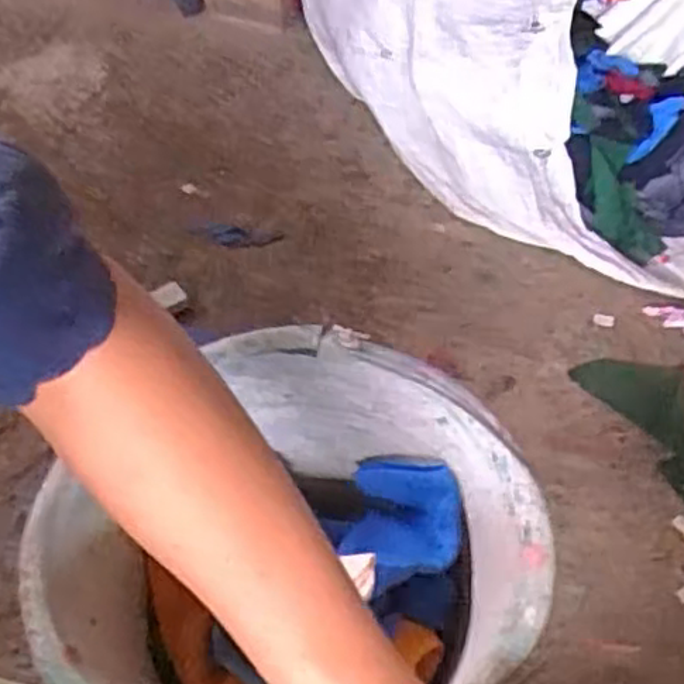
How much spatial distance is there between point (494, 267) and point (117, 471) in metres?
0.527

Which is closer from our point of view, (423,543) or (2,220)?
(2,220)

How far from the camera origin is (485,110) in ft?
2.575

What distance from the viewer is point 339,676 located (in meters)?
0.322

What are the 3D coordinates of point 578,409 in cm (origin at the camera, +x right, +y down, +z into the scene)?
(18.6, 5.2, 68.3)

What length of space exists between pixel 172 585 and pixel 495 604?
0.600 ft

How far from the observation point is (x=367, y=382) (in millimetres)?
524

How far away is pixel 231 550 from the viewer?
1.026ft

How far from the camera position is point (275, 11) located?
1.002 meters

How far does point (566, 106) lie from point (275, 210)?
0.285m

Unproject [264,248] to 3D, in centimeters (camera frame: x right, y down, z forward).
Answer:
(-6.9, -8.4, 79.1)

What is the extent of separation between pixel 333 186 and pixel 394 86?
112 millimetres

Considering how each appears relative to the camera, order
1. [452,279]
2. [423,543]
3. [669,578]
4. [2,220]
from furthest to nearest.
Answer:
[452,279]
[669,578]
[423,543]
[2,220]

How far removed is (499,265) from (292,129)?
27.3cm

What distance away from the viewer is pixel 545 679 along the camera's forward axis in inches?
22.00

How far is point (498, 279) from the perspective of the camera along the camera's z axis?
0.768 metres

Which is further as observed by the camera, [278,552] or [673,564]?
[673,564]

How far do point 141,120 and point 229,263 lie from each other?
0.243 m

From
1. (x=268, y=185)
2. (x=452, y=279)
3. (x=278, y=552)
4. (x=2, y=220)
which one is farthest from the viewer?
(x=268, y=185)

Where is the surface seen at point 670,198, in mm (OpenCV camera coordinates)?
(306, -134, 796)

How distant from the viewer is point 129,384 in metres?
0.298

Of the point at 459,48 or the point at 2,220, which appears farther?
the point at 459,48

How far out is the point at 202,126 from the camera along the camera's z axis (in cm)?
91.9
